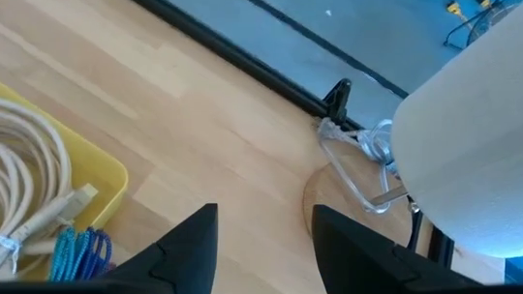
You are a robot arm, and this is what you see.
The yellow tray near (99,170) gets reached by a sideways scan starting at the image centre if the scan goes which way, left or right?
Left.
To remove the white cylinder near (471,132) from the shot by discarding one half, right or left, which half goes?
Right.
